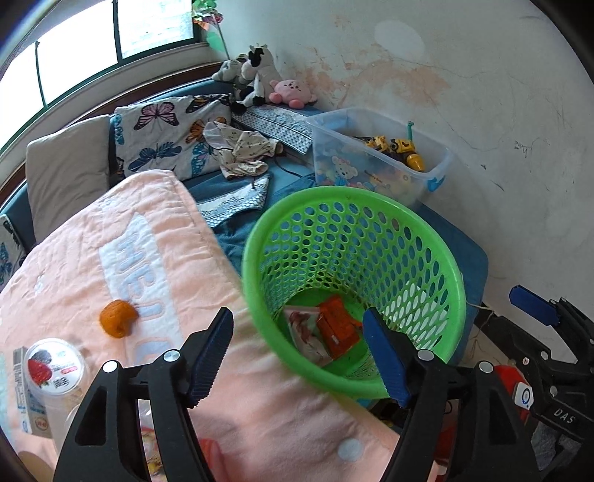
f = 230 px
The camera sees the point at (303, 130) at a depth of 78.7 cm.
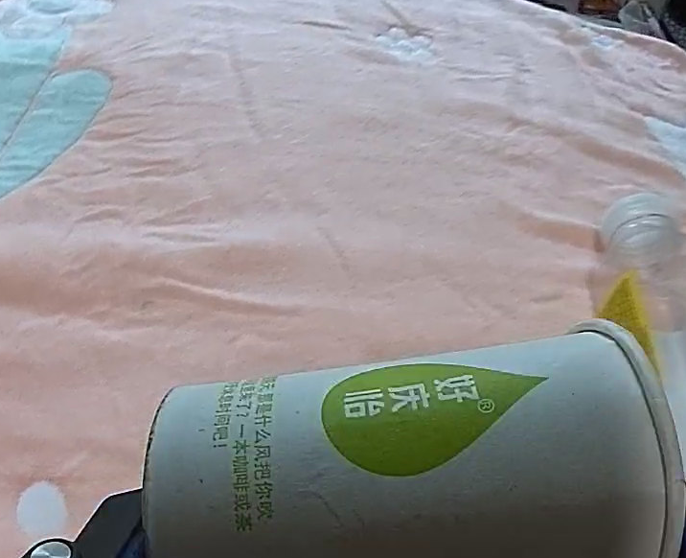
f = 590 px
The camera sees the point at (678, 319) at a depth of 25.4 cm.
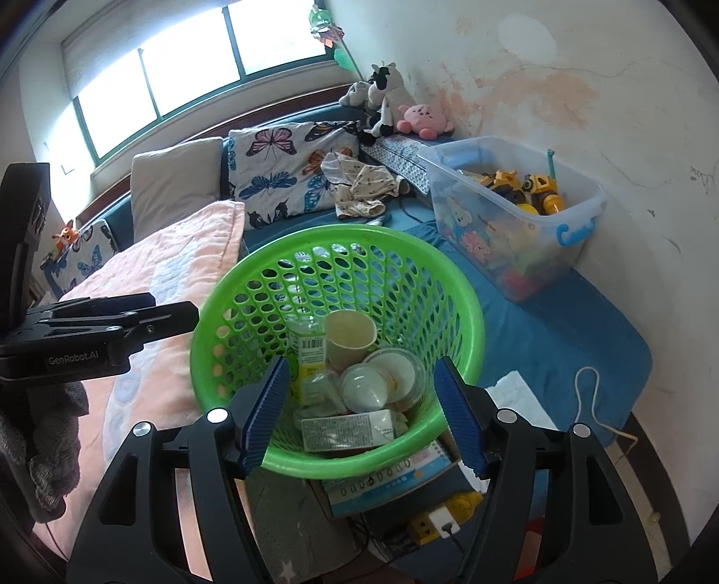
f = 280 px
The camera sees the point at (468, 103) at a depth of 72.9 cm.
